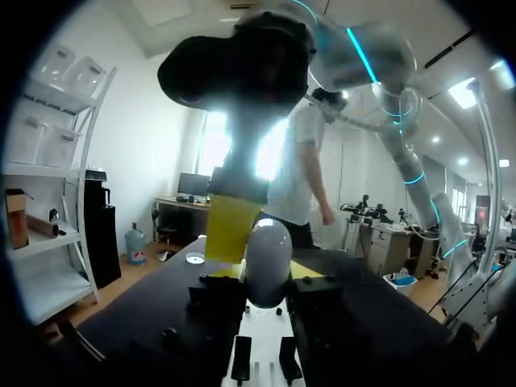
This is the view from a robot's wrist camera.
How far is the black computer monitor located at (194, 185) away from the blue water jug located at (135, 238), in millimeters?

Roughly 1327 millimetres in a straight line.

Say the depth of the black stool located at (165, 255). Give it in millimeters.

It's 1867 millimetres away.

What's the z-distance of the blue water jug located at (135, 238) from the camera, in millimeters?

It's about 1390 millimetres away.

